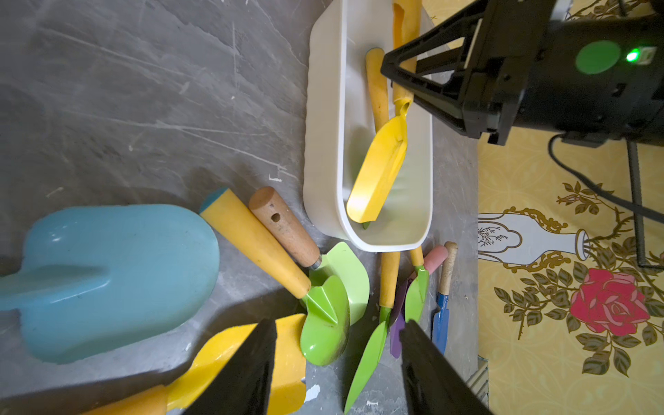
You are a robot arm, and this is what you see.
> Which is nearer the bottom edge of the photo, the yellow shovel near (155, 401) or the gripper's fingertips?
The yellow shovel near (155, 401)
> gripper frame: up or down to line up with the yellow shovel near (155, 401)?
Down
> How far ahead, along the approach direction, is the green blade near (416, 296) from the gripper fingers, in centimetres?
18 centimetres
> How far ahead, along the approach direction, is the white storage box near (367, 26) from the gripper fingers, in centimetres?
26 centimetres
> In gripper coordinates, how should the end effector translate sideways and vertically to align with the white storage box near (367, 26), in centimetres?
Right: 4 centimetres, then up: 14 centimetres
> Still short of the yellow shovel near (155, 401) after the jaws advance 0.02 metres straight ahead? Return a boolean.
False
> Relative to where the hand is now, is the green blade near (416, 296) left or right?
Right
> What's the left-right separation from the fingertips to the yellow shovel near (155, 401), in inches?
Left: 4 inches
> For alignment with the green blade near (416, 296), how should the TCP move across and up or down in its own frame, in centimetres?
Right: 12 centimetres, then down: 18 centimetres
